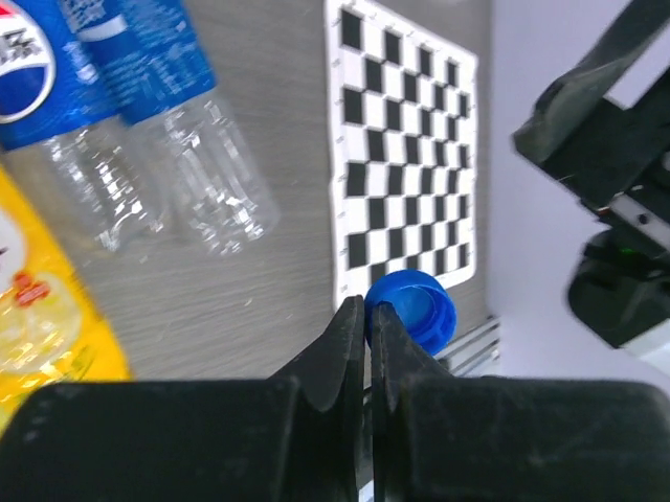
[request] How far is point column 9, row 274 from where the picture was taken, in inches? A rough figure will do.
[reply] Maybe 8 inches.
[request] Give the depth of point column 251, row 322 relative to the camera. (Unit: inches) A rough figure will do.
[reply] 15 inches, roughly.
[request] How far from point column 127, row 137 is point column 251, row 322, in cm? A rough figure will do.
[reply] Just about 18 centimeters.
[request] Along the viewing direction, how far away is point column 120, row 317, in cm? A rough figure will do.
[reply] That's 30 centimeters.
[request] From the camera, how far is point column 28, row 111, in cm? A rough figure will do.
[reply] About 21 centimeters.
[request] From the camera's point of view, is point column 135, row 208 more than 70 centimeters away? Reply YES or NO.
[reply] NO
